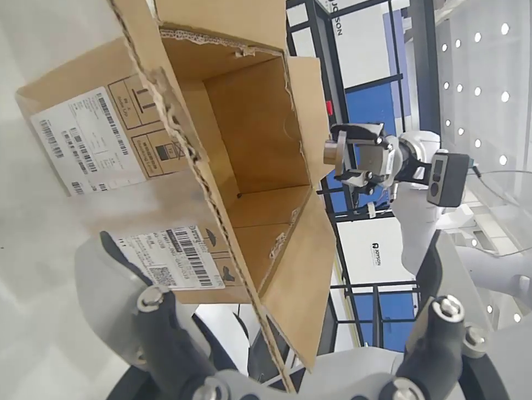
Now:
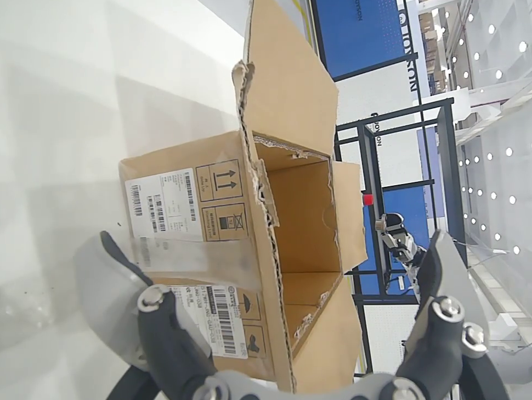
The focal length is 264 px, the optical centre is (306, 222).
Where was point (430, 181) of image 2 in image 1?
[398, 76]
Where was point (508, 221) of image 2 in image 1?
[472, 114]
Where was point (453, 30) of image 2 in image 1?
out of view
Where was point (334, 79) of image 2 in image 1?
out of view
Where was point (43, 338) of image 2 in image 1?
out of view
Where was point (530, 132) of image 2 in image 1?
[500, 13]
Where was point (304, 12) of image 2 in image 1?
out of view
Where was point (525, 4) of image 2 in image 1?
out of view
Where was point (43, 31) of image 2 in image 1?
out of view
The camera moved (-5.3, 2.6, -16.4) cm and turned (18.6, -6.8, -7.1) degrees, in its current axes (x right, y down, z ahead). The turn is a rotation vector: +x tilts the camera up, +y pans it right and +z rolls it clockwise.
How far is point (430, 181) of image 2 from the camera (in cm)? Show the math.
Same point in image 1: (398, 76)
Lens distortion: small
Corrected for the turn = (398, 76) rotated by (-18.6, 6.8, 7.1) degrees = (434, 182)
Shift in x = 434 - 430 = 4 px, too small to triangulate
Depth by eye ~ 294.4 cm
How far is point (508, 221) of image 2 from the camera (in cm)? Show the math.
Same point in image 1: (472, 114)
Lens distortion: too large to triangulate
Depth by eye ~ 529.8 cm
